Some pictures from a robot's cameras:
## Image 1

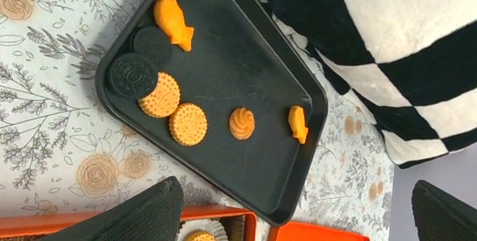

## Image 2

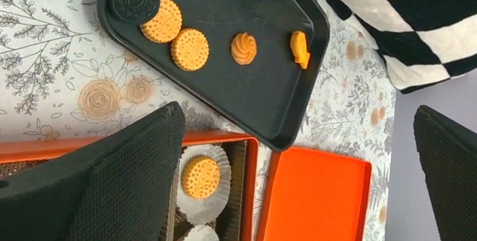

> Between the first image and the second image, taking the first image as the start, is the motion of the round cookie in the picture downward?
No
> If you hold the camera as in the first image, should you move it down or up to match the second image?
Down
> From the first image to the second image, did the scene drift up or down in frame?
Up
